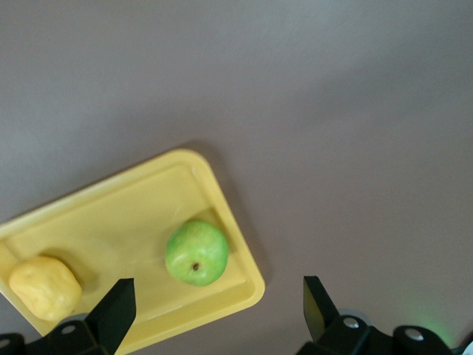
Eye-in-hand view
### Any idea how wide the apple is? In cm, please. No need to be exact. Answer in a sentence.
It measures about 8cm.

